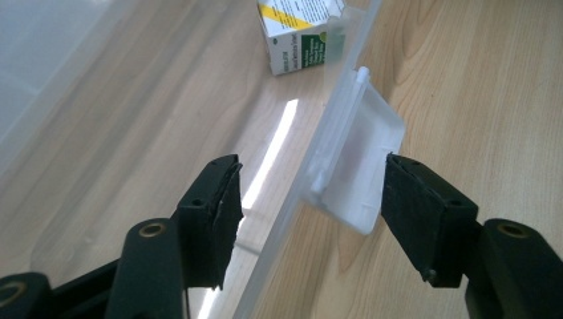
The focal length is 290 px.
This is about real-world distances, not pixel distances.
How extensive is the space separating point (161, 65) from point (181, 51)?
0.075 feet

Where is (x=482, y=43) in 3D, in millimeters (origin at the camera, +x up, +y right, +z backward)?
(99, 171, -243)

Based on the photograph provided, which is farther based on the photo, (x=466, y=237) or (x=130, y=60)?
(x=130, y=60)

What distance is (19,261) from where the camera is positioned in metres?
0.219

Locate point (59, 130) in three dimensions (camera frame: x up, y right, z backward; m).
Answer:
(0.026, -0.198, -0.254)

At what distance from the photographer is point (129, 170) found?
0.771ft

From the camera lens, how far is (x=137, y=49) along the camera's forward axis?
275mm

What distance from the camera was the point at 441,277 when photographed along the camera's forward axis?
0.075 metres

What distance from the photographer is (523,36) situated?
0.240 m

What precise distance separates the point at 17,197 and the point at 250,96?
210mm

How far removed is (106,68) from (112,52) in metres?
0.018

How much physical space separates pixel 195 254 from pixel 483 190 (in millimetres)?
212

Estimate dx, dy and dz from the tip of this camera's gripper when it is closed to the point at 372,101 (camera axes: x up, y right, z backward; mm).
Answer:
(38, 38, -38)

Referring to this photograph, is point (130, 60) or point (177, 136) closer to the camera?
point (177, 136)

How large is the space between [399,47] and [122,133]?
0.251m

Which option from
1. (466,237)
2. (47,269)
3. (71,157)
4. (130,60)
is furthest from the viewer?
(130,60)

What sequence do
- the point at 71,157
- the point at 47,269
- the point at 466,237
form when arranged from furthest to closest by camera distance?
the point at 71,157 > the point at 47,269 > the point at 466,237

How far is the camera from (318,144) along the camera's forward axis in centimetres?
12.3

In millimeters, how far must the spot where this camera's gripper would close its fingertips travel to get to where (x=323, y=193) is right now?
15

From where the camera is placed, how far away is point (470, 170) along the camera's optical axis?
0.210 meters

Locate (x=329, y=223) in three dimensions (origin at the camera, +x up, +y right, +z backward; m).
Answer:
(-0.046, 0.035, -0.208)

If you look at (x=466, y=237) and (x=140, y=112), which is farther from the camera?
(x=140, y=112)

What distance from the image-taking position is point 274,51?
0.718 ft

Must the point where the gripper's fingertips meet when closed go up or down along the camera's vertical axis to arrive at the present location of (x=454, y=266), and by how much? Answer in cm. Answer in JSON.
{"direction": "down", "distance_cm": 2.0}

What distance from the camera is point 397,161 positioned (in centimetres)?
9.3

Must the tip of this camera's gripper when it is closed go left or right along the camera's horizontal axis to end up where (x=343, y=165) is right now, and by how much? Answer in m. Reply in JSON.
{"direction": "right", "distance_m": 0.021}

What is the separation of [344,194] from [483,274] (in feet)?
0.269
